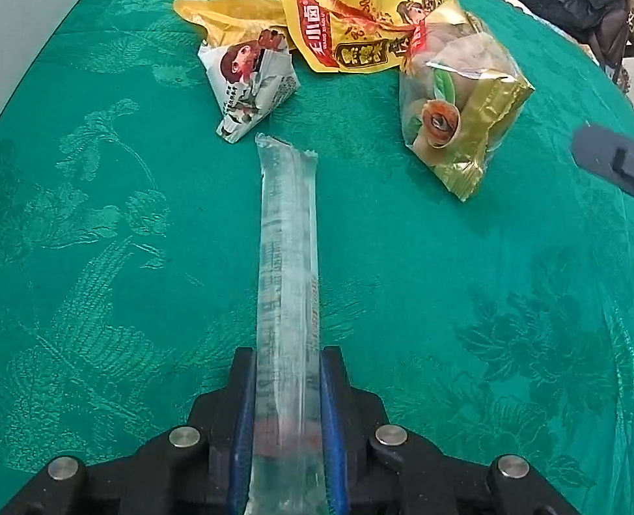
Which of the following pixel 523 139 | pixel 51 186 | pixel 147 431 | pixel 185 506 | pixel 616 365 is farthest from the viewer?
pixel 523 139

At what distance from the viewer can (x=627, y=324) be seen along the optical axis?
211 millimetres

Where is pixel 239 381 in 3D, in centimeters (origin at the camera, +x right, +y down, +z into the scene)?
(-1.9, 3.1, 9.6)

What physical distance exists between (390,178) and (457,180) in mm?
35

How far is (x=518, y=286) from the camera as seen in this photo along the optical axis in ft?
0.625

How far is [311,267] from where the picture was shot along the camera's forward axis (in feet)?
0.445

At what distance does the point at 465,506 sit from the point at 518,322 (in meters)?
0.135

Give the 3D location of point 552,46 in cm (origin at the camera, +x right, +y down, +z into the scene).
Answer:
(38.4, -33.3, 49.7)

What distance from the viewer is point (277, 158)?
0.519 ft

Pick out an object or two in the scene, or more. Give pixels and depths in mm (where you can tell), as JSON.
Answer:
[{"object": "green bedspread", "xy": [52, 233], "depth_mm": 130}, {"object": "clear stick packet", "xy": [288, 277]}]

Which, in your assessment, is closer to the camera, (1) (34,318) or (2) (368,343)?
(1) (34,318)

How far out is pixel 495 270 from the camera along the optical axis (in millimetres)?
190

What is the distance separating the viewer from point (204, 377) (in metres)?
0.124

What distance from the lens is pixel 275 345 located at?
11.6cm

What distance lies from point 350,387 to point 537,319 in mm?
137

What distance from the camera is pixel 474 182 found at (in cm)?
18.7

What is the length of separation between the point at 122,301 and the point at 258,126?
0.108 metres

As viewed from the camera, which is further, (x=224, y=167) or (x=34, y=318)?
(x=224, y=167)
